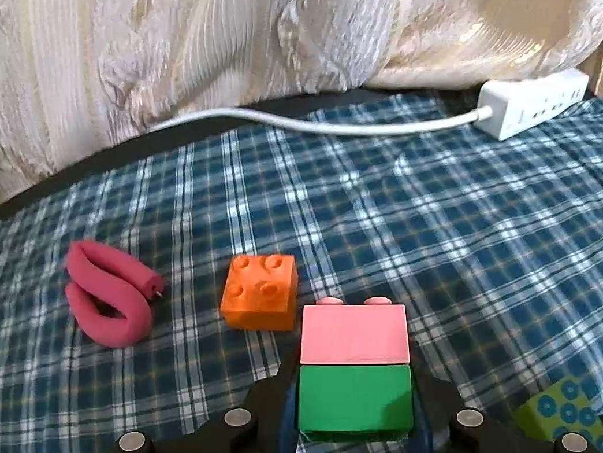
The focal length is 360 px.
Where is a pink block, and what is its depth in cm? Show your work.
Location: (338, 335)
Endpoints: (301, 334), (407, 334)
Span in the image = 407 − 301 = 106 px
Actual span ≈ 3.1 cm
Distance = focal length × actual span ÷ span in the image = 360 × 3.1 ÷ 106 = 10.5 cm
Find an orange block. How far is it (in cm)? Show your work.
Location: (258, 299)
Endpoints: (257, 329), (260, 256)
Span in the image = √((260 − 257)² + (329 − 256)²) = 73 px
Actual span ≈ 3.4 cm
Distance = focal length × actual span ÷ span in the image = 360 × 3.4 ÷ 73 = 16.8 cm
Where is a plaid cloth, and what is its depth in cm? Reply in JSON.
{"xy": [544, 254], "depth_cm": 19.0}
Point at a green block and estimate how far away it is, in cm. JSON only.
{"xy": [345, 404], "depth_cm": 9.0}
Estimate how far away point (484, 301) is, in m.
0.171
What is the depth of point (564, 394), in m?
0.123
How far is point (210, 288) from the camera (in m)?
0.178
